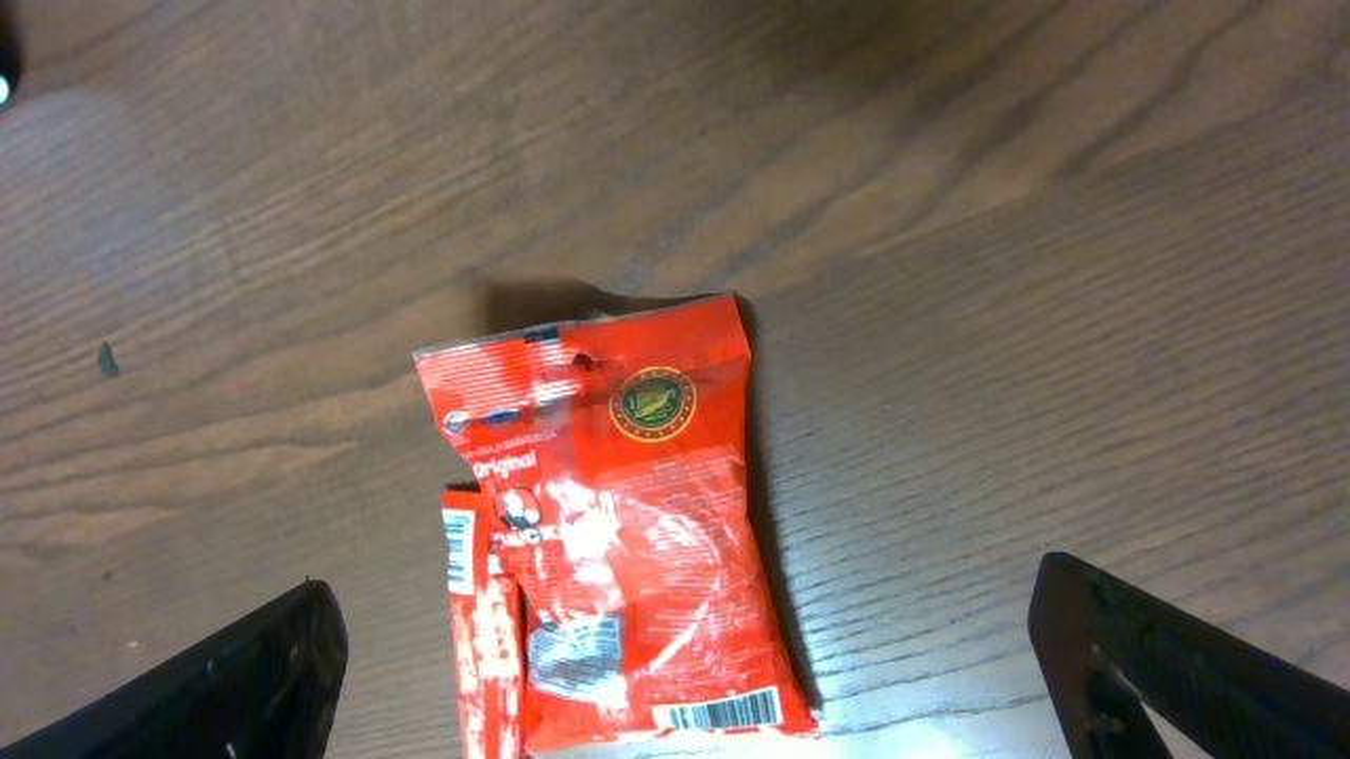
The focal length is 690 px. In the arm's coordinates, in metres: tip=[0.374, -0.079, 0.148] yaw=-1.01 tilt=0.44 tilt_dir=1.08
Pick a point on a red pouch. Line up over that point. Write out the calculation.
Red pouch: at (587, 410)
Going straight down, the gripper lands at: (770, 452)
Error right in the image ≈ -0.058 m
Error up in the image ≈ 0.016 m
Image right, in the arm's axes = (cos(yaw), sin(yaw)) = (cos(-1.01), sin(-1.01)) = (0.532, -0.847)
Image up, in the arm's axes = (-sin(yaw), cos(yaw)) = (0.847, 0.532)
Move = error right * image right + error up * image up = -0.058 * (0.532, -0.847) + 0.016 * (0.847, 0.532) = (-0.017, 0.058) m
New position = tip + move = (0.374, -0.079) + (-0.017, 0.058) = (0.357, -0.021) m
Distance to move = sqrt((-0.017)^2 + 0.058^2) = 0.060 m
Lined up before moving (within 0.02 m)? 0.060 >= 0.02, so no
